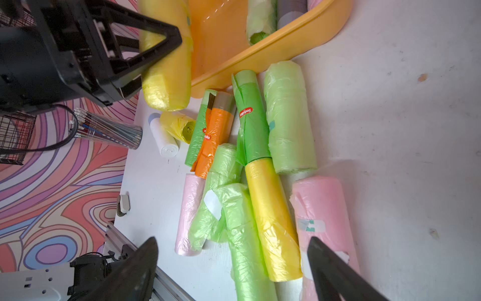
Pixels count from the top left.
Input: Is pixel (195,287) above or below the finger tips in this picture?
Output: Below
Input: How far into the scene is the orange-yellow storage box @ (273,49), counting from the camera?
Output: About 23.5 cm
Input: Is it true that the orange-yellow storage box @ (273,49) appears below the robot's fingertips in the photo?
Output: No
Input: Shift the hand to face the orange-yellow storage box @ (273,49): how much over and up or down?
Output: Right 5.5 cm; up 10.0 cm
